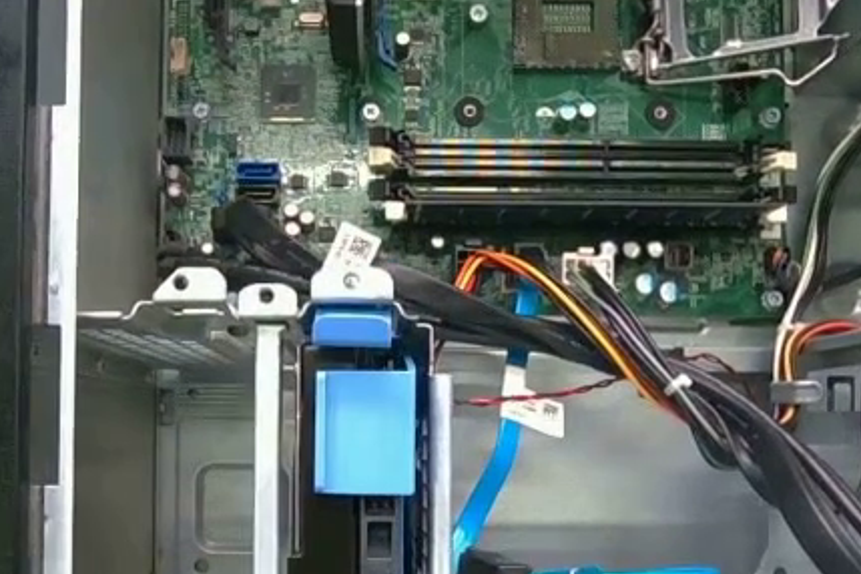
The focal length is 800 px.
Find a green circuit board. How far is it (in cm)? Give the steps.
Position in the image: (261, 93)
Opposite edges: (181, 117), (783, 117)
Size in pixels = 783 - 181 = 602 px
True size: about 23.8 cm
Depth = focal length * true size / size in pixels = 800 * 23.8 / 602 = 31.6 cm
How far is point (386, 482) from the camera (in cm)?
16.9
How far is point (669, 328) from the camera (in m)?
0.32
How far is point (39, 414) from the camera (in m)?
0.16
